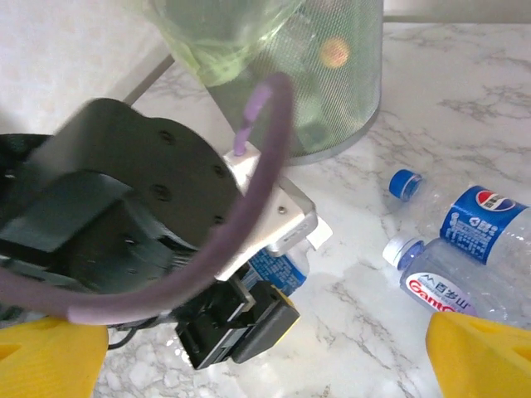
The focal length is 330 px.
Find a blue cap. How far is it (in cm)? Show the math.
Position in the image: (404, 182)
Edge pixels: (397, 196), (411, 171)
Apparent size = √((411 − 397)² + (196 − 171)²) = 29 px
Actual size ≈ 2.9 cm
Depth = focal length × actual size ÷ apparent size = 330 × 2.9 ÷ 29 = 33.0 cm
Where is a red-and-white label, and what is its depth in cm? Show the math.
Position in the image: (434, 289)
Edge pixels: (434, 308), (451, 282)
Apparent size = √((451 − 434)² + (308 − 282)²) = 31 px
Actual size ≈ 2.4 cm
Depth = focal length × actual size ÷ apparent size = 330 × 2.4 ÷ 31 = 25.5 cm
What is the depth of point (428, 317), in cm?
28.1
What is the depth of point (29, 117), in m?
0.595
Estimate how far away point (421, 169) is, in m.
0.365
